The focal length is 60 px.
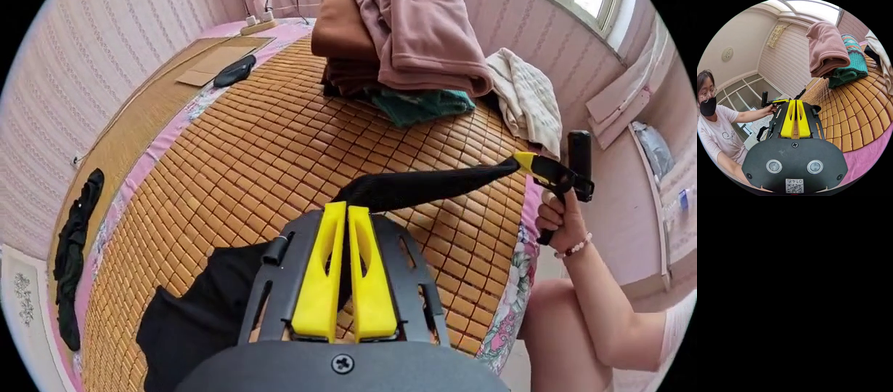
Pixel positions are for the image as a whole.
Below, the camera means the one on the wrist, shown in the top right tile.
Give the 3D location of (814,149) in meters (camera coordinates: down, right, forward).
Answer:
(0.046, 0.019, 0.039)

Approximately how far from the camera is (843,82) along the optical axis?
18.7 centimetres

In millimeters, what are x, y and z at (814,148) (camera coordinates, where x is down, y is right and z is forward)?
(45, 19, 40)

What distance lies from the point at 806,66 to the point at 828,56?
165.5 cm

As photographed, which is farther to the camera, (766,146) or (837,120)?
(837,120)

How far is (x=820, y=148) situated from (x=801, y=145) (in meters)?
0.019

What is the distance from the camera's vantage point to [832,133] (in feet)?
0.375

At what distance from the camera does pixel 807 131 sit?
0.061 m

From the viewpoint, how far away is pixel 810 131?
0.062 metres

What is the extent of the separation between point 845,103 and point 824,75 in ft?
0.620

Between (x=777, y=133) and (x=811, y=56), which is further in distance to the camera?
(x=811, y=56)

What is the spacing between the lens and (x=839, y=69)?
0.168m

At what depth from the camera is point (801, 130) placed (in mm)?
63

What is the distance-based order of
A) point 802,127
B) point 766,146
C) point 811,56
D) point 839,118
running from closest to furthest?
point 766,146
point 802,127
point 839,118
point 811,56

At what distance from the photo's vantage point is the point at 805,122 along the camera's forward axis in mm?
72

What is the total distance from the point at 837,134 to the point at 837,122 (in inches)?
1.48

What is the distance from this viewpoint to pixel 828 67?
0.577 ft
